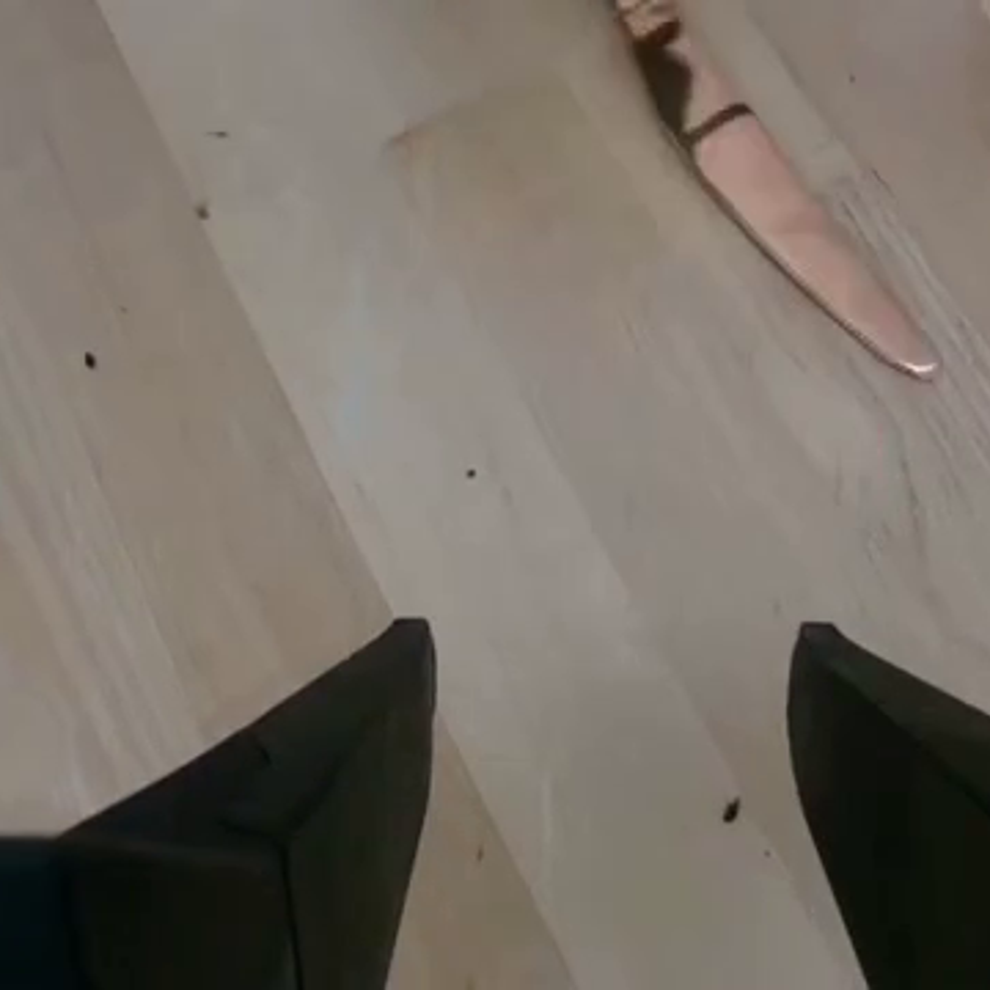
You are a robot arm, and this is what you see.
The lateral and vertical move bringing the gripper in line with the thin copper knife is 4 cm right and 6 cm up.
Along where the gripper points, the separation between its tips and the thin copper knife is 13 cm.
